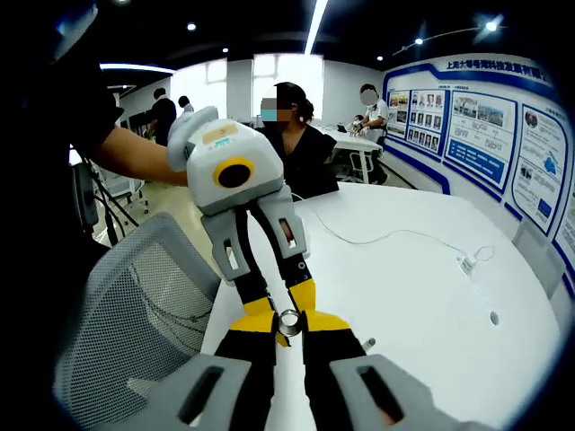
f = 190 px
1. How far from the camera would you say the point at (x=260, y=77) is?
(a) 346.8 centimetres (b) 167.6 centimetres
(a)
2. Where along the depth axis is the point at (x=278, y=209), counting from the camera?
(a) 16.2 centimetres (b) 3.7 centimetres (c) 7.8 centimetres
(a)
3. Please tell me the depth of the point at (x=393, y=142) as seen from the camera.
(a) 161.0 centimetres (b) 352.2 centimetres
(b)
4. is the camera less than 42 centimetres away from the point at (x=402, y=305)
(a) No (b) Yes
(b)
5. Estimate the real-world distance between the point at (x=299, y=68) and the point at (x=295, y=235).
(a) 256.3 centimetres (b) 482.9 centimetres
(b)
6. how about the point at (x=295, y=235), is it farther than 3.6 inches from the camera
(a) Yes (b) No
(a)
